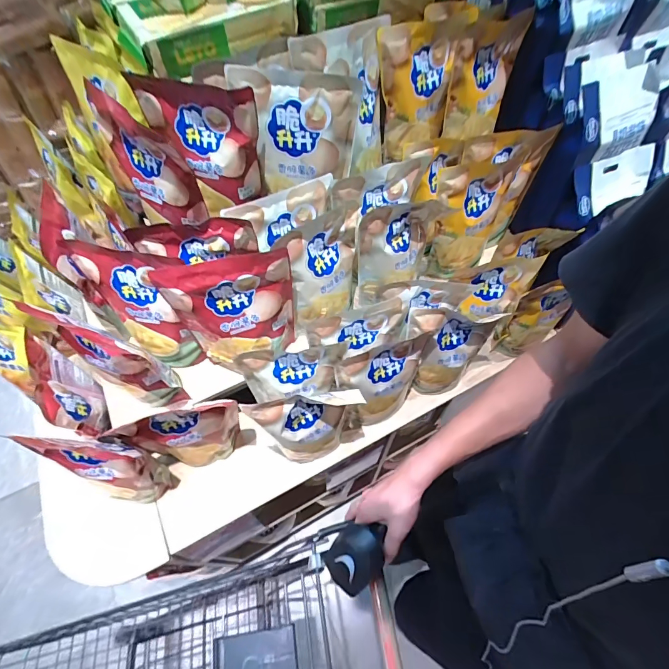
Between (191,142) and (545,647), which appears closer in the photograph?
(545,647)

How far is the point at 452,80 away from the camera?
2.555 ft

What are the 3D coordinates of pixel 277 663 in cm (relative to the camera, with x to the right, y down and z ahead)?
(-10.0, 58.1, 66.9)

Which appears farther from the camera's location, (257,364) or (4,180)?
(4,180)

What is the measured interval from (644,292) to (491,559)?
351 millimetres

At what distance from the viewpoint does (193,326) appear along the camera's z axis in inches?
25.87

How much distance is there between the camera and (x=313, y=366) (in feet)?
2.31

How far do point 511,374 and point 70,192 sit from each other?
0.91m

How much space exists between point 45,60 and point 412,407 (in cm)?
108.1

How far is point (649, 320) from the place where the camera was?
0.25 meters

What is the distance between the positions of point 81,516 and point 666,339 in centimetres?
94.0

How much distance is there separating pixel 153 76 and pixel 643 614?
822 mm

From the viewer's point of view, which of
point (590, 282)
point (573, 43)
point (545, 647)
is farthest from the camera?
point (573, 43)

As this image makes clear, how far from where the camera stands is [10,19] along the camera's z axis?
730mm

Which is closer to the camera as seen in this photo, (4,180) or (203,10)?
(203,10)

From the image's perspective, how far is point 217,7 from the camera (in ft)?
2.04

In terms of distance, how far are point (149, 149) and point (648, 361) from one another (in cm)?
64.4

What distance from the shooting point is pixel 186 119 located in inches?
24.05

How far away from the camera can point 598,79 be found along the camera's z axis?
0.80m

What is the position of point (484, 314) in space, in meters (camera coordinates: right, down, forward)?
(0.341, -0.045, 0.859)

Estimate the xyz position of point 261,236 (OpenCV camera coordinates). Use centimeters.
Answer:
(-12.9, -17.2, 66.5)

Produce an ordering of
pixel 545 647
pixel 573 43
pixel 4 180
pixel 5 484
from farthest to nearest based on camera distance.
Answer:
pixel 5 484 > pixel 4 180 > pixel 573 43 > pixel 545 647

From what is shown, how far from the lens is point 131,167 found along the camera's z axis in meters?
0.61
